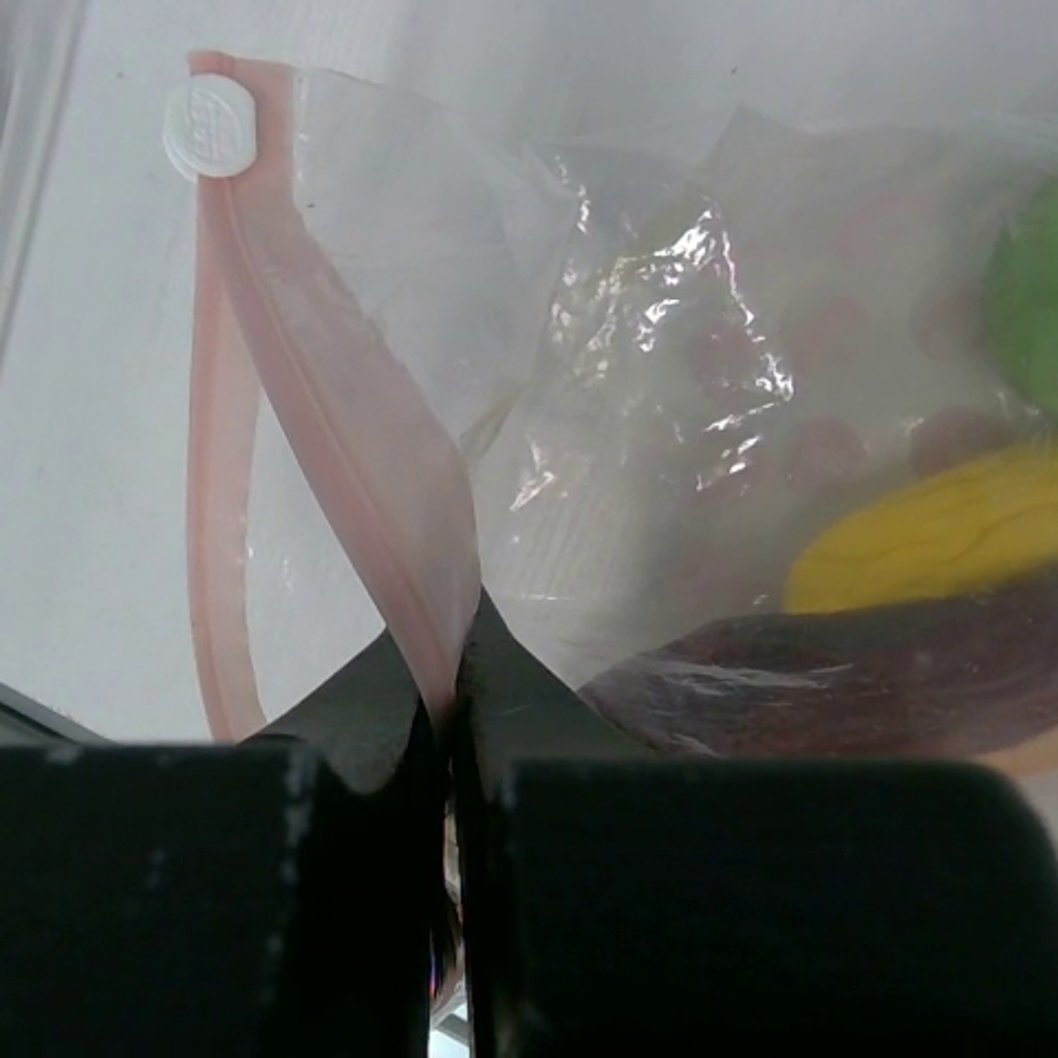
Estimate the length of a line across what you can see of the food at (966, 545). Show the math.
Actual span: about 3.4 cm
Edges: (949, 472), (978, 590)
Apparent span = sqrt((978 - 949)^2 + (590 - 472)^2) = 122 px
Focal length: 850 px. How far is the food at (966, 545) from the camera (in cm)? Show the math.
Distance = focal length * actual span / apparent span = 850 * 3.4 / 122 = 23.7 cm
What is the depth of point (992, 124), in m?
0.24
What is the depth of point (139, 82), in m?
0.31
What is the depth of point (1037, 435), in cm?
23.2
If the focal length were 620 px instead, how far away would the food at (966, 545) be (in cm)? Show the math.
Distance = focal length * actual span / apparent span = 620 * 3.4 / 122 = 17.3 cm
